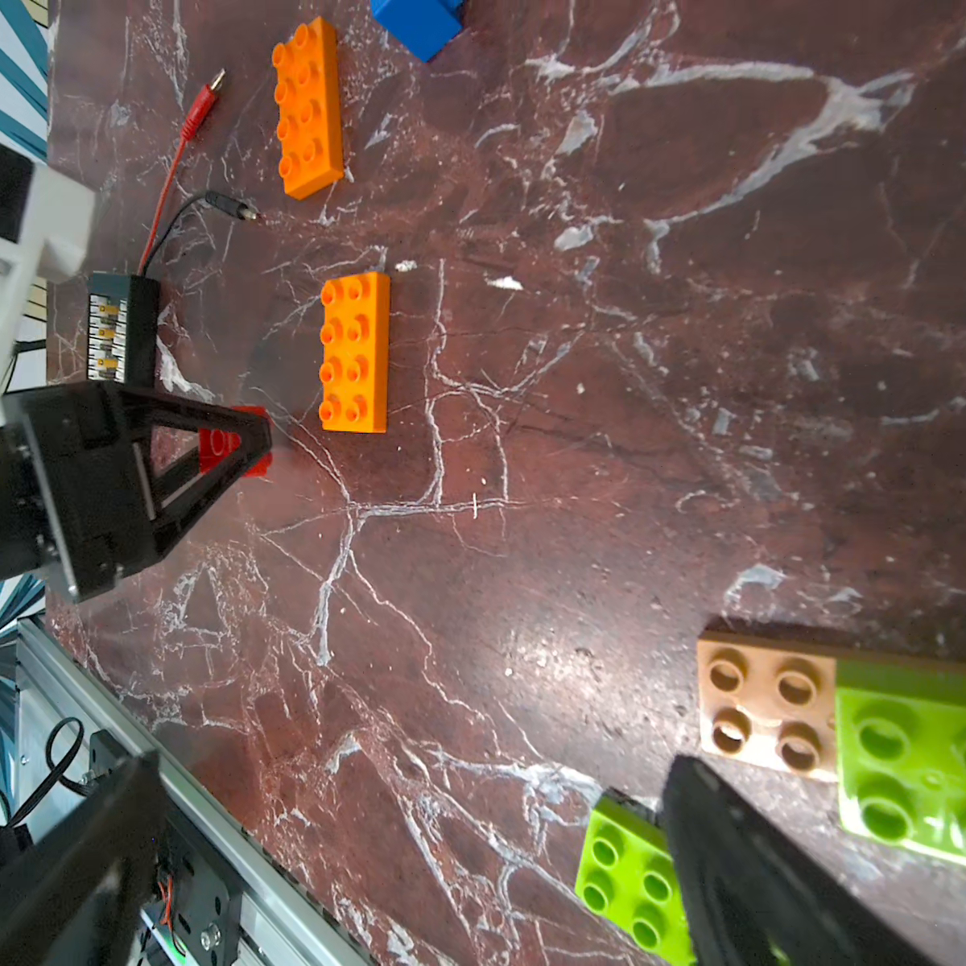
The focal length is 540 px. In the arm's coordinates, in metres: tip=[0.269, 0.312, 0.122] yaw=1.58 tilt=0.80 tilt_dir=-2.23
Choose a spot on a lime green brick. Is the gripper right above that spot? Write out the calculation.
Lime green brick: pixel (943, 770)
Spot straight below the gripper: (620, 636)
Offset right in the image ≈ 0.075 m
Offset up in the image ≈ -0.007 m
Image right, in the arm's axes = (cos(yaw), sin(yaw)) = (cos(1.58), sin(1.58)) = (-0.009, 1.000)
Image up, in the arm's axes = (-sin(yaw), cos(yaw)) = (-1.000, -0.009)
Move = offset right × image right + offset up × image up = 0.075 × (-0.009, 1.000) + (-0.007) × (-1.000, -0.009) = (0.006, 0.075) m
Target = tip + move = (0.269, 0.312) + (0.006, 0.075) = (0.275, 0.387) m
Distance to move = √(0.006² + 0.075²) = 0.075 m
Lined up (within 0.02 m)? 0.075 ≥ 0.02, so no
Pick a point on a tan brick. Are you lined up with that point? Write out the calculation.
Tan brick: pixel (765, 710)
Spot straight below the gripper: (620, 636)
Offset right in the image ≈ 0.042 m
Offset up in the image ≈ -0.009 m
Image right, in the arm's axes = (cos(yaw), sin(yaw)) = (cos(1.58), sin(1.58)) = (-0.009, 1.000)
Image up, in the arm's axes = (-sin(yaw), cos(yaw)) = (-1.000, -0.009)
Move = offset right × image right + offset up × image up = 0.042 × (-0.009, 1.000) + (-0.009) × (-1.000, -0.009) = (0.009, 0.042) m
Target = tip + move = (0.269, 0.312) + (0.009, 0.042) = (0.278, 0.354) m
Distance to move = √(0.009² + 0.042²) = 0.043 m
Lined up (within 0.02 m)? 0.043 ≥ 0.02, so no
